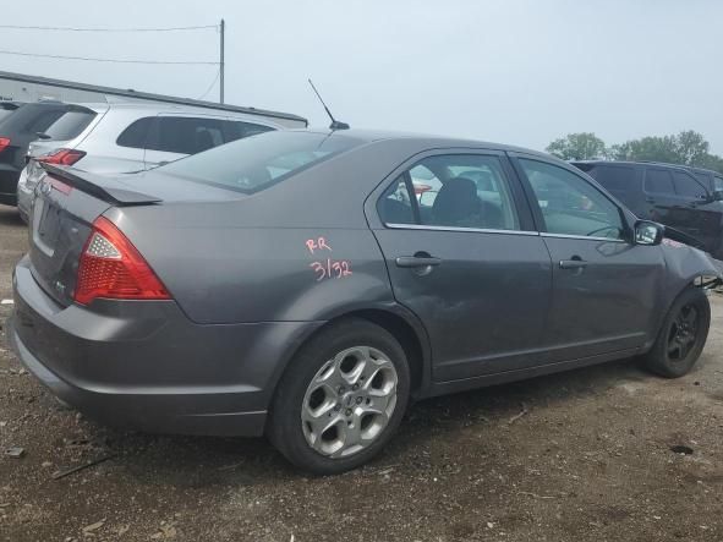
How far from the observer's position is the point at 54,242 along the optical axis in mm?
2816

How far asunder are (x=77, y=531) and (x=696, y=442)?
3054mm

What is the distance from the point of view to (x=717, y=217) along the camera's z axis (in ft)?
37.2

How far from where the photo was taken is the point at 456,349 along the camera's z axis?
3.31 metres

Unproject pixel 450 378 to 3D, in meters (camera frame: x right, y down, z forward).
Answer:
(0.44, 0.53, 3.35)

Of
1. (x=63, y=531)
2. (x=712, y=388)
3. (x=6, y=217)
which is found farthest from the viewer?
(x=6, y=217)

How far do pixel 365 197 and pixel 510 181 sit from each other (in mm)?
1065

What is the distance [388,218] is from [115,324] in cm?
127

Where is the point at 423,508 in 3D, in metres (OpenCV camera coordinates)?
(0.25, 0.96, 2.75)

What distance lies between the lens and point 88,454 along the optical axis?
117 inches

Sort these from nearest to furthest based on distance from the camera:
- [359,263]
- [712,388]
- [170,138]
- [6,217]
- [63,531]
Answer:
[63,531], [359,263], [712,388], [170,138], [6,217]

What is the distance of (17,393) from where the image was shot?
11.7 feet

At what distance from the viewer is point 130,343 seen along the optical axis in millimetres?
2457

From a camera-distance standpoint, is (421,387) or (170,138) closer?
(421,387)

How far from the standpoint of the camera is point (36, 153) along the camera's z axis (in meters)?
7.30

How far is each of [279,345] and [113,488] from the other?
2.91ft

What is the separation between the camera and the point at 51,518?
2.50 m

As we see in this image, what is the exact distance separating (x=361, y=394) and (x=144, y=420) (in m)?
0.92

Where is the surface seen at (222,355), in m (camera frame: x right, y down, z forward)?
(-0.53, 0.32, 2.58)

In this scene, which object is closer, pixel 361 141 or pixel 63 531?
pixel 63 531

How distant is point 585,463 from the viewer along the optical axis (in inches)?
130

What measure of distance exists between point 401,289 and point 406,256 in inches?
6.1

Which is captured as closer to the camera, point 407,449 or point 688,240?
point 407,449
